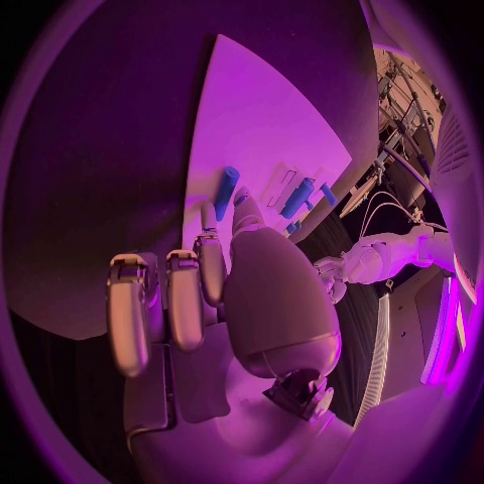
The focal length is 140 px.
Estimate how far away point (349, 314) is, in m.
1.250
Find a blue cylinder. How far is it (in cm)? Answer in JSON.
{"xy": [299, 196], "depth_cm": 17.6}
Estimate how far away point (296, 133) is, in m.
0.120
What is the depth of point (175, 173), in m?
0.097
